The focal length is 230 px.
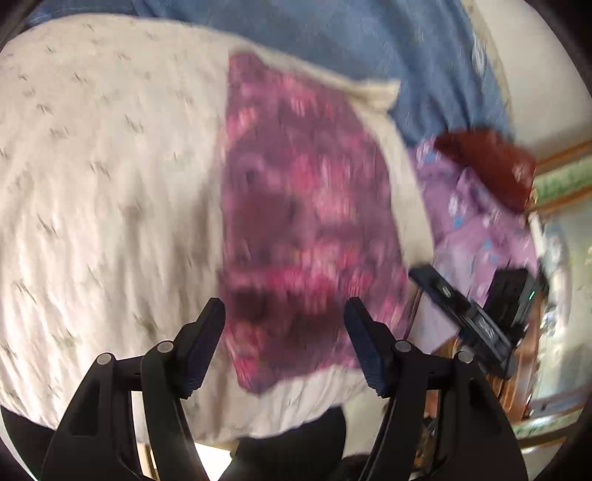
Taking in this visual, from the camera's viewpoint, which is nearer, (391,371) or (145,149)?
(391,371)

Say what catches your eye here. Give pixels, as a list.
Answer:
- cream pillow (93, 167)

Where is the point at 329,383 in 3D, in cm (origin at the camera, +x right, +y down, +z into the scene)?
(4.9, 16.2, 22.7)

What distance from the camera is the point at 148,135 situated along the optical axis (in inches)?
5.72

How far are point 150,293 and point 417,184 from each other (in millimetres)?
459

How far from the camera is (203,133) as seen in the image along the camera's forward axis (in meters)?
0.174

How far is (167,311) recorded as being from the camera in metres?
0.133

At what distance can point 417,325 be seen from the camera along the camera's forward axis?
0.324 m

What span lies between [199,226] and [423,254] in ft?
1.284

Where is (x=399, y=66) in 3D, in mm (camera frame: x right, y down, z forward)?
(203, -321, 285)

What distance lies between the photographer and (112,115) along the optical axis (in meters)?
0.123

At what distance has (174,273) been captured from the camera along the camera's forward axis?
14.2 centimetres

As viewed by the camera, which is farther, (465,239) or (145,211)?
(465,239)

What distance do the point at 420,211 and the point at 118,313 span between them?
473 mm

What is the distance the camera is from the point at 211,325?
0.098 meters

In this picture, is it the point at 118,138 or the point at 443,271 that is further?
the point at 443,271

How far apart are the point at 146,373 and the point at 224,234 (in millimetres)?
121

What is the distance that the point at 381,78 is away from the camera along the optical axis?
1.015 feet
